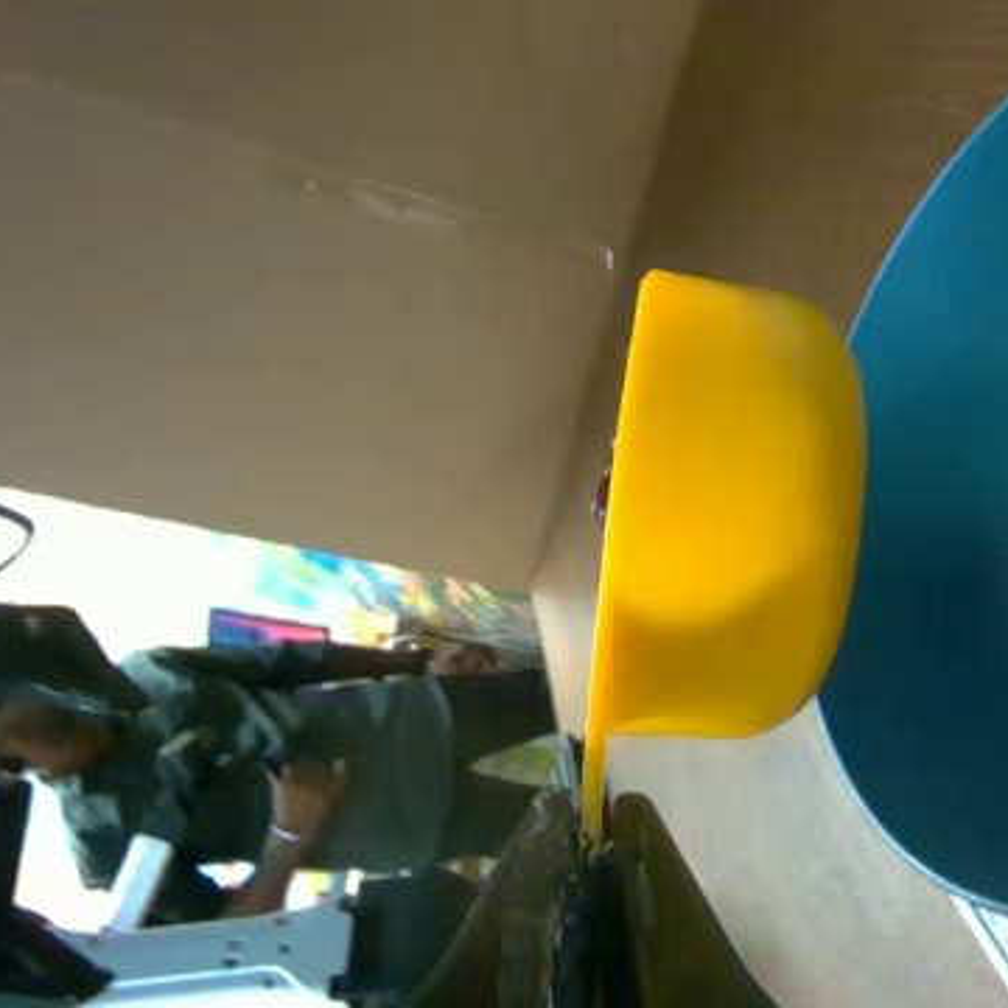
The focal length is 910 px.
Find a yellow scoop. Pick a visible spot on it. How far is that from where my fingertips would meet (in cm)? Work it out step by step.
Where the fingertips would meet: pixel (603, 835), depth ≈ 9.5 cm
Yellow scoop: pixel (735, 505), depth ≈ 10.3 cm
Ahead = object depth - fingertip depth = 10.3 - 9.5 = 0.8 cm
Right of the fingertips ≈ 1.5 cm
Down from the fingertips ≈ -3.4 cm
Distance = √(ahead² + right² + down²) = √(0.8² + 1.5² + (-3.4)²) = 3.8 cm
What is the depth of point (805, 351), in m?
0.111
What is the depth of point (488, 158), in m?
0.879
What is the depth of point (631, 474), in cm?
10.2
